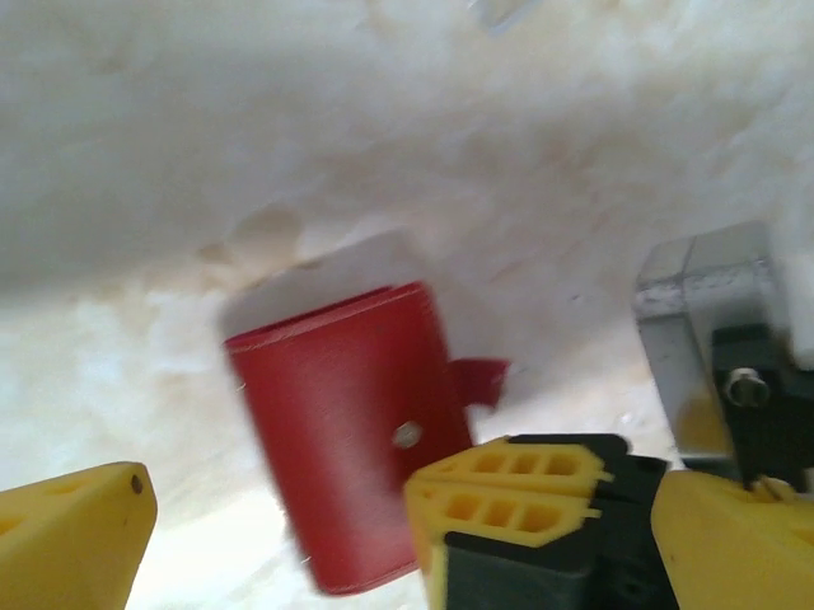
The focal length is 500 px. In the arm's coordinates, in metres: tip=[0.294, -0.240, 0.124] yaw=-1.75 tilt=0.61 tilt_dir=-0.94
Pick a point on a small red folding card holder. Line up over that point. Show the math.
Small red folding card holder: at (358, 397)
Spot straight below the gripper: (289, 399)
Error right in the image ≈ 0.024 m
Error up in the image ≈ 0.000 m
Image right, in the arm's axes = (cos(yaw), sin(yaw)) = (cos(-1.75), sin(-1.75)) = (-0.178, -0.984)
Image up, in the arm's axes = (-sin(yaw), cos(yaw)) = (0.984, -0.178)
Move = error right × image right + error up × image up = 0.024 × (-0.178, -0.984) + 0.000 × (0.984, -0.178) = (-0.004, -0.024) m
New position = tip + move = (0.294, -0.240) + (-0.004, -0.024) = (0.290, -0.264) m
Distance to move = √((-0.004)² + (-0.024)²) = 0.024 m
Lined up before the move (within 0.02 m)? 0.024 ≥ 0.02, so no
